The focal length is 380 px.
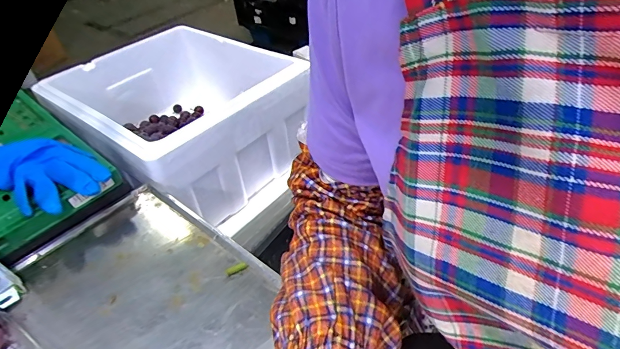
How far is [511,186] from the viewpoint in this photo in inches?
5.50

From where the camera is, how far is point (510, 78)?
134 millimetres

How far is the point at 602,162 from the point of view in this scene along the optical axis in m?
0.12

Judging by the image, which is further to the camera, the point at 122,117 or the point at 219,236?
the point at 122,117

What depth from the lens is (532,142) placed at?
0.13 meters

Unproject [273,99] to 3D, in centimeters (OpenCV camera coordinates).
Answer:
(-6.5, -13.4, 67.7)

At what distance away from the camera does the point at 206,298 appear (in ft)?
1.36

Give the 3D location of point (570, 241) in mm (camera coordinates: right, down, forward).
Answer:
(86, 22, 125)

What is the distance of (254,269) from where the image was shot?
43.8cm

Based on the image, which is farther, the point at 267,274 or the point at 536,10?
the point at 267,274

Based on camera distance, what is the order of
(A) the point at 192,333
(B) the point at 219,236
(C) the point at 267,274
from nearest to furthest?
(A) the point at 192,333 → (C) the point at 267,274 → (B) the point at 219,236

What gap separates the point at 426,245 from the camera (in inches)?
6.87

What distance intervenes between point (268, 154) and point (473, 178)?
59.7 cm

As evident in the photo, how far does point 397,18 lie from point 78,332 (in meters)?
0.43

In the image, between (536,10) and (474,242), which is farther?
(474,242)

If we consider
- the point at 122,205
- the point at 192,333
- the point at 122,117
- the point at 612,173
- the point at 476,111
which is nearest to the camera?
the point at 612,173

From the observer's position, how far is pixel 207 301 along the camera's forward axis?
0.41 metres

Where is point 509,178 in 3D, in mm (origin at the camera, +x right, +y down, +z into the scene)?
(74, 2, 140)

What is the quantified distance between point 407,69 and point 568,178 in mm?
78

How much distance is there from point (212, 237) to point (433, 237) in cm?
35.5

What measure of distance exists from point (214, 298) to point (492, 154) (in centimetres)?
35.1

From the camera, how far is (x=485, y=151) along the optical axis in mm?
148

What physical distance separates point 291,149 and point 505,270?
639 millimetres
